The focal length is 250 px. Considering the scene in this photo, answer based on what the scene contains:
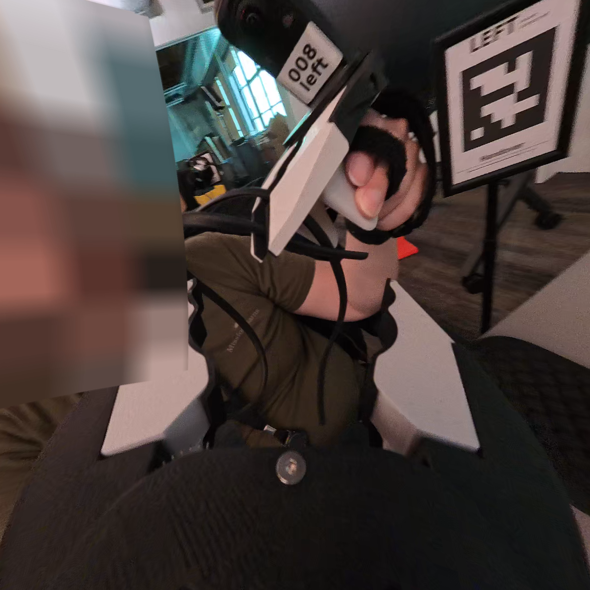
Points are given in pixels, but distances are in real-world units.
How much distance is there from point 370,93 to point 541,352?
1.118 ft

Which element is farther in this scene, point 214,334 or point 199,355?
point 214,334

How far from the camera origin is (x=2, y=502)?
240 mm

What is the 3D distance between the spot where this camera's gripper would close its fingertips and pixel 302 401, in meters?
0.278

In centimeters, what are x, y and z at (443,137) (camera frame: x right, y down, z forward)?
(33.1, -35.1, 55.0)

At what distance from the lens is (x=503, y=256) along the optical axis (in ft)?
4.726

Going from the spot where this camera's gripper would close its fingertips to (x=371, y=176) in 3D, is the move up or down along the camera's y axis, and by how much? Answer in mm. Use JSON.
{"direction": "up", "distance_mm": 51}

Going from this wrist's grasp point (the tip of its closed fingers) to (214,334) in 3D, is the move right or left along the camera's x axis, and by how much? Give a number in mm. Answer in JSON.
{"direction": "left", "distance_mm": 110}

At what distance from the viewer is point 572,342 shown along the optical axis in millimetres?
298

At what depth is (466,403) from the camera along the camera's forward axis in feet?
0.217

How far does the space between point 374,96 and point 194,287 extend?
0.439 ft

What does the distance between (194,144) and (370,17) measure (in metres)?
4.509

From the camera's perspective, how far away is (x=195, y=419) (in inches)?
2.67

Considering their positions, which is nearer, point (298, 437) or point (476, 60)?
point (298, 437)

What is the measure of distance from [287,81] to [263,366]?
307 mm

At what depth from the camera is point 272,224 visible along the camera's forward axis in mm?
106

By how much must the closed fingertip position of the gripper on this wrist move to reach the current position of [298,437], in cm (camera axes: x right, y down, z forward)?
(0.6, 20.5, 18.0)

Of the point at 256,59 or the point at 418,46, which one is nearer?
the point at 256,59

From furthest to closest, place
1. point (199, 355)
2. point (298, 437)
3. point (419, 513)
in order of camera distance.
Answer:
point (298, 437), point (199, 355), point (419, 513)

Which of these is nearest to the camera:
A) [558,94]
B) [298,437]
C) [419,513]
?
[419,513]

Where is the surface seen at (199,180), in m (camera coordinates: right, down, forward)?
(-0.971, -1.161, 2.518)

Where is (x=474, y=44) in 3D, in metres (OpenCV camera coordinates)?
(0.332, -0.463, 0.457)

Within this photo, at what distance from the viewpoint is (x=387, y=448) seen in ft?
0.234

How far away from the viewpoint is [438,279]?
1.499m

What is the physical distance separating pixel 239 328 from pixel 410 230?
25.5 centimetres

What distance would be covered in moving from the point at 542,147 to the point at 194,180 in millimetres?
2584

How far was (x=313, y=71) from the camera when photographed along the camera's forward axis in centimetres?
17.7
